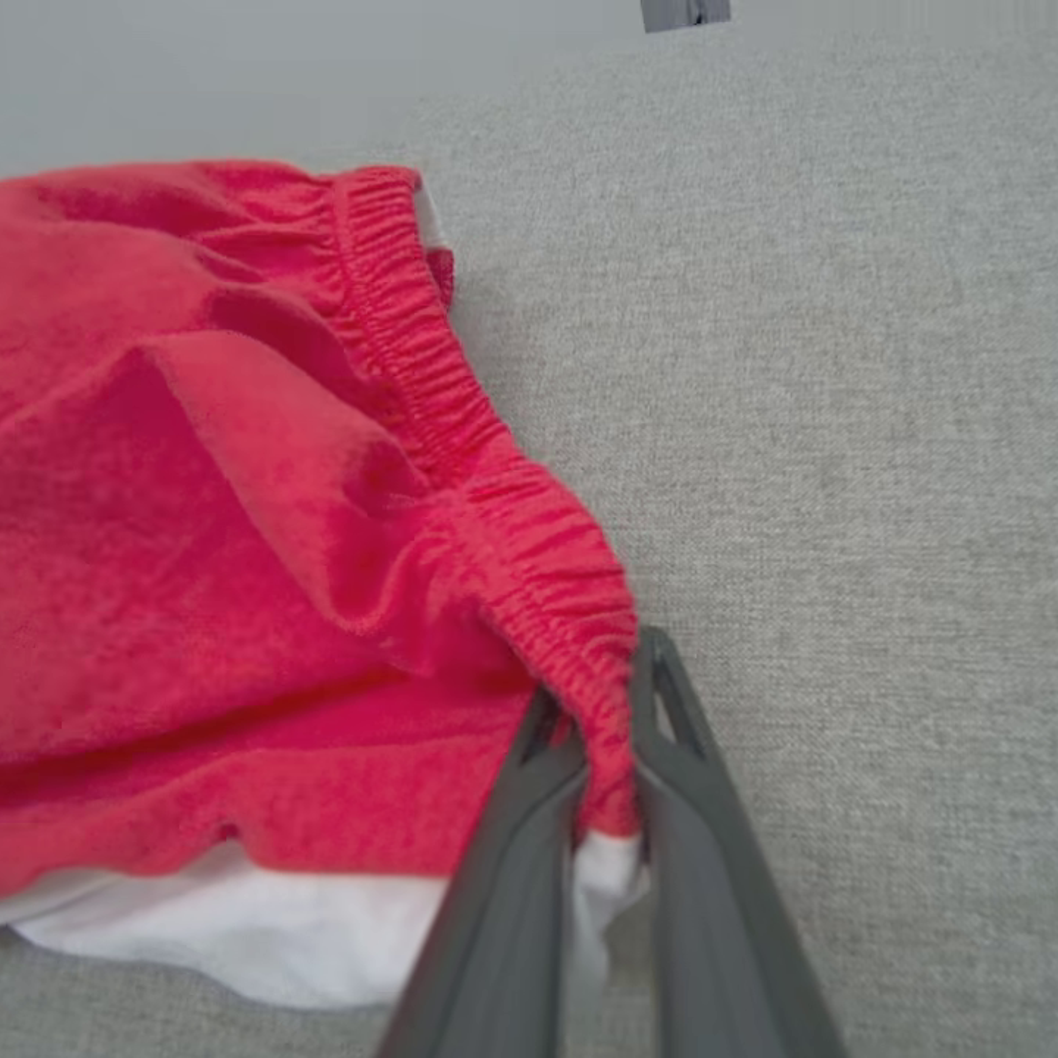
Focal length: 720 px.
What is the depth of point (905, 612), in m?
0.126
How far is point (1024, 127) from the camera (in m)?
0.197
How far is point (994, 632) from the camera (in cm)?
12.2
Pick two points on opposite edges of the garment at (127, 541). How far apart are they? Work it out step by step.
True size ≈ 12.6 cm
Endpoints: (97, 169), (155, 875)
Size in the image = sqrt((155 - 97)^2 + (875 - 169)^2) = 708 px
